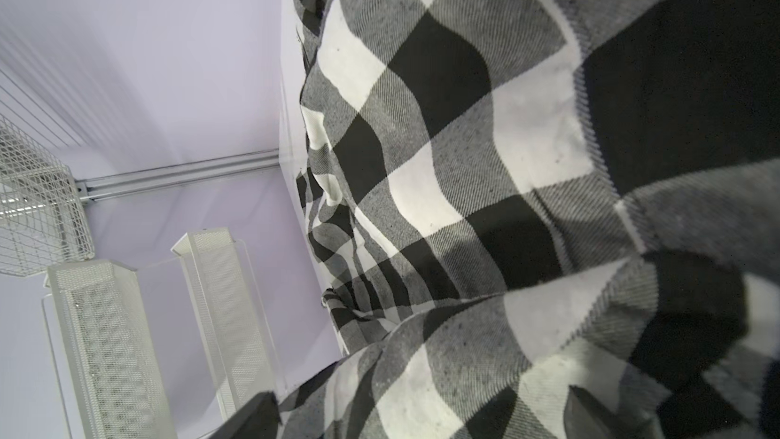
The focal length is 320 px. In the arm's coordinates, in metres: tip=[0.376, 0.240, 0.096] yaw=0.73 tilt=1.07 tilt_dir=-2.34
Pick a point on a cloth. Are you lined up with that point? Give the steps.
Cloth: at (587, 184)
Where the gripper would land if lowered vertically: (445, 388)
Offset right in the picture ≈ -0.001 m
Offset up in the picture ≈ 0.053 m
Picture right, in the arm's axes = (cos(yaw), sin(yaw)) = (cos(0.73), sin(0.73)) = (0.745, 0.667)
Picture up, in the arm's axes = (-sin(yaw), cos(yaw)) = (-0.667, 0.745)
Move = offset right * picture right + offset up * picture up = -0.001 * (0.745, 0.667) + 0.053 * (-0.667, 0.745) = (-0.036, 0.039) m
New position = tip + move = (0.376, 0.240) + (-0.036, 0.039) = (0.340, 0.279) m
Length of the move = sqrt((-0.036)^2 + 0.039^2) = 0.053 m
Lined up (within 0.02 m)? 0.053 >= 0.02, so no
